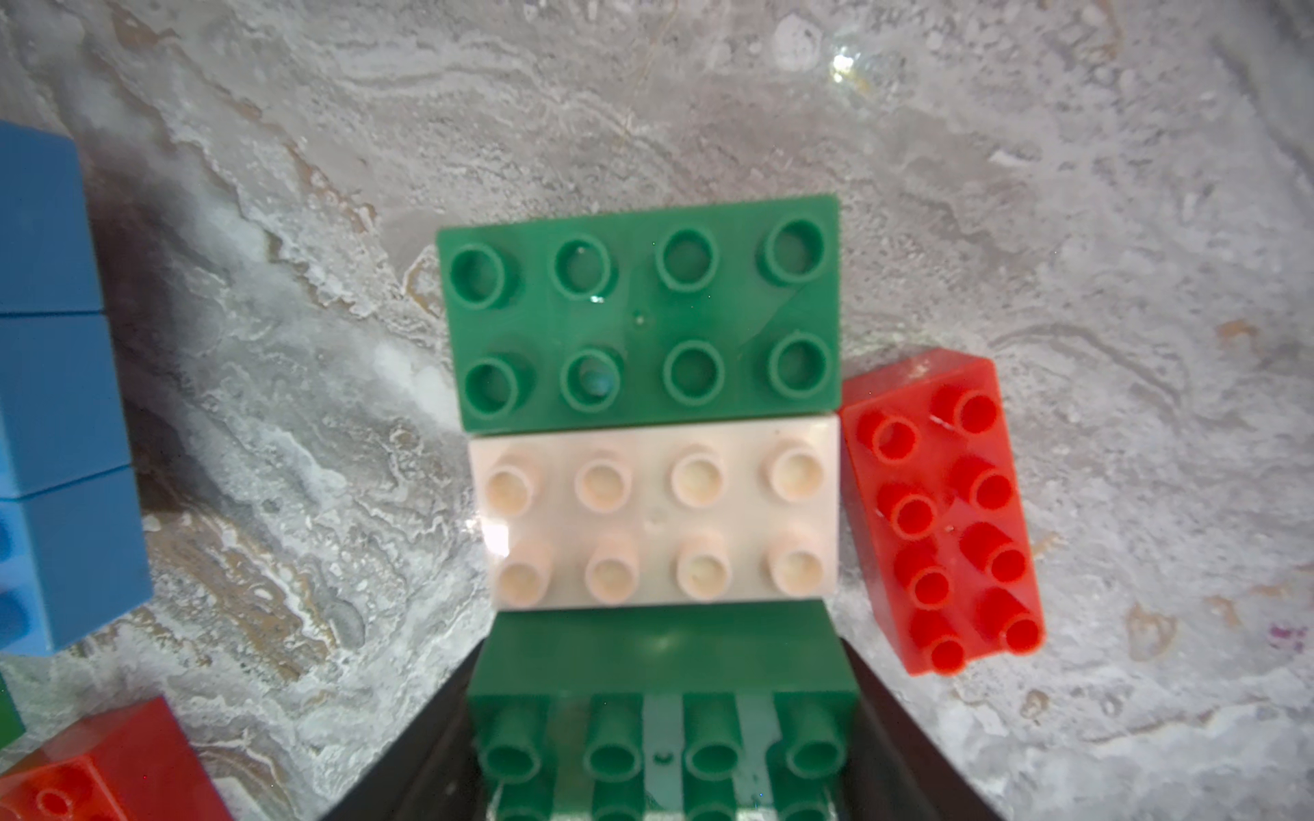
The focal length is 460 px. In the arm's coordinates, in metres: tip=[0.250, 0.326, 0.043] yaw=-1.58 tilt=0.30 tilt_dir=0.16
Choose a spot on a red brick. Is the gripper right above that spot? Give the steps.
Red brick: pixel (942, 512)
Spot straight below the gripper: (666, 580)
Error right in the image ≈ 0.060 m
Error up in the image ≈ 0.028 m
Image right, in the arm's axes = (cos(yaw), sin(yaw)) = (cos(-1.58), sin(-1.58)) = (-0.009, -1.000)
Image up, in the arm's axes = (-sin(yaw), cos(yaw)) = (1.000, -0.009)
Move = error right × image right + error up × image up = 0.060 × (-0.009, -1.000) + 0.028 × (1.000, -0.009) = (0.027, -0.060) m
Goal = tip + move = (0.250, 0.326) + (0.027, -0.060) = (0.277, 0.266) m
Distance to move = √(0.027² + (-0.060)²) = 0.066 m
Lined up (within 0.02 m)? 0.066 ≥ 0.02, so no
